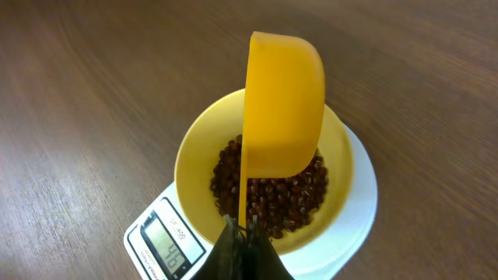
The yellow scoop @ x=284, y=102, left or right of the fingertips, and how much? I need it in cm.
right: 1.6 cm

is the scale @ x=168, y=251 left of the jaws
yes

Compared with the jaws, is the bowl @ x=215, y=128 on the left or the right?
left

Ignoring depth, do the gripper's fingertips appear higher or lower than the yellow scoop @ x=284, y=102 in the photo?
lower

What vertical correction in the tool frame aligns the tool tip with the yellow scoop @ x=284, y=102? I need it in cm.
up: 4.1 cm

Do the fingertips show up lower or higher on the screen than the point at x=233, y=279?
higher

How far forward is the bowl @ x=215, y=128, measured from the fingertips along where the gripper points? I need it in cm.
11.6 cm

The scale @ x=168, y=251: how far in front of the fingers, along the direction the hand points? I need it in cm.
8.8 cm

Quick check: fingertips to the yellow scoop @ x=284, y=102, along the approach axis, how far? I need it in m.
0.034 m

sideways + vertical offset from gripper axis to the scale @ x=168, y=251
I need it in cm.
left: 7.0 cm, down: 11.1 cm

